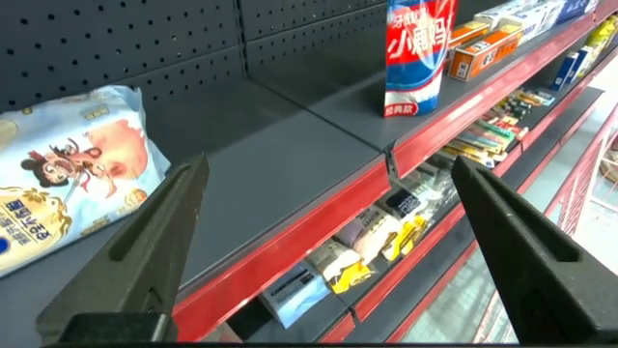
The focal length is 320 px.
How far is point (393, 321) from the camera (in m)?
1.031
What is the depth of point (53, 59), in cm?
38.3
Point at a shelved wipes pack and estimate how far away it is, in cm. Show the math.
Position in the image: (84, 165)
Edge pixels: (37, 104), (90, 232)
Span in the image = √((90 − 37)² + (232 − 104)²) = 139 px
Physical span ≈ 12.1 cm
Depth = focal length × physical span ÷ span in the image = 320 × 12.1 ÷ 139 = 27.9 cm
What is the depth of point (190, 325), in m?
0.265
